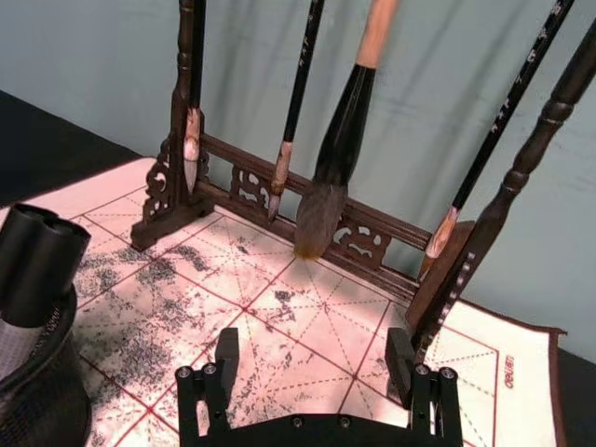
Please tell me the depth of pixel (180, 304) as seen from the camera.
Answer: 289mm
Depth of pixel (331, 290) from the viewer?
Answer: 339mm
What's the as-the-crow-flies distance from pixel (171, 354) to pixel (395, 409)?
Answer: 160mm
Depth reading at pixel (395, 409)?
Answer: 253mm
